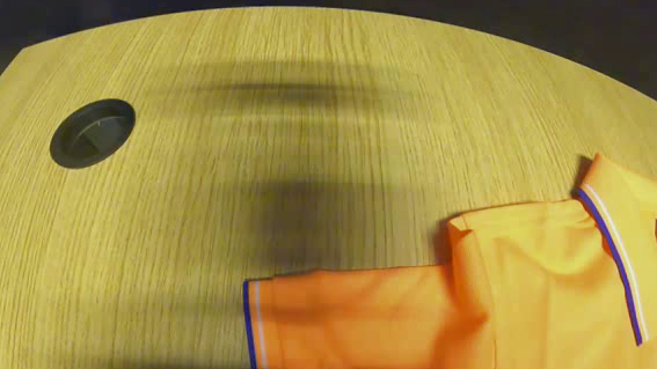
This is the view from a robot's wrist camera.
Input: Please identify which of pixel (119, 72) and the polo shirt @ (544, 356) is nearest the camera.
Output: The polo shirt @ (544, 356)
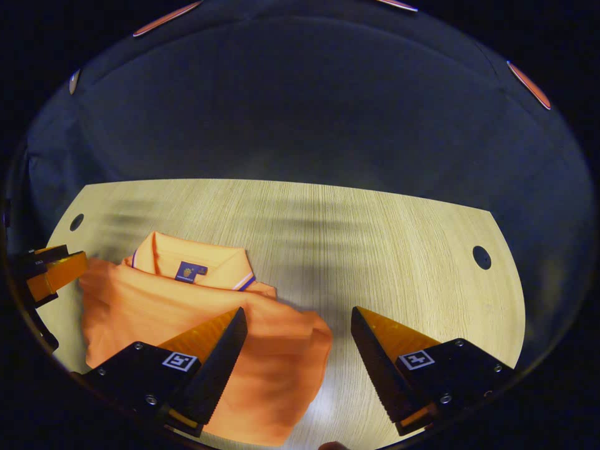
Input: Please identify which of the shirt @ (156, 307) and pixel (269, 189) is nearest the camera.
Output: The shirt @ (156, 307)
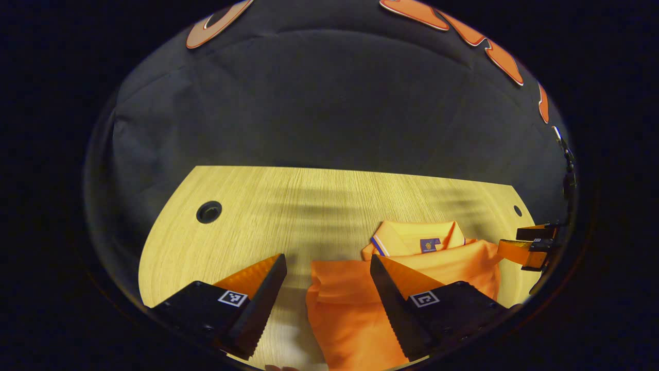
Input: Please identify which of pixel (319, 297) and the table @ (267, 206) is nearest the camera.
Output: Pixel (319, 297)
